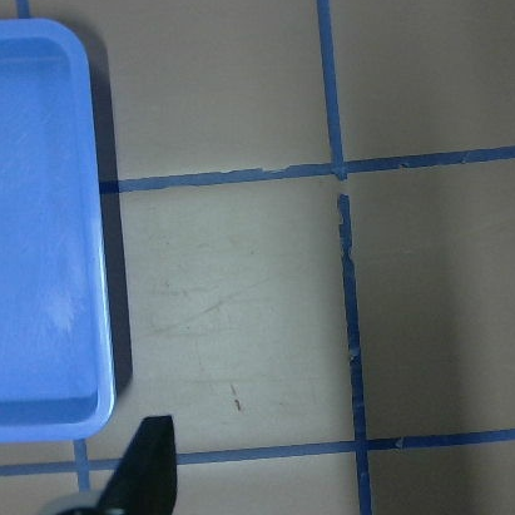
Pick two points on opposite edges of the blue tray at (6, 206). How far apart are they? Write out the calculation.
Actual size ≈ 33.4 cm
Endpoints: (6, 21), (6, 440)
Apparent size = 440 - 21 = 419 px
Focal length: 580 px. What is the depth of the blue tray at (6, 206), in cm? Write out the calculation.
Depth = focal length × actual size / apparent size = 580 × 33.4 / 419 = 46.2 cm
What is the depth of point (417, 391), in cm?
49.2
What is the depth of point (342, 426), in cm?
49.6
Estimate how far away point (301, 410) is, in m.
0.495
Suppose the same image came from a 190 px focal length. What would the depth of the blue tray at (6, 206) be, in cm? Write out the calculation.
Depth = focal length × actual size / apparent size = 190 × 33.4 / 419 = 15.1 cm
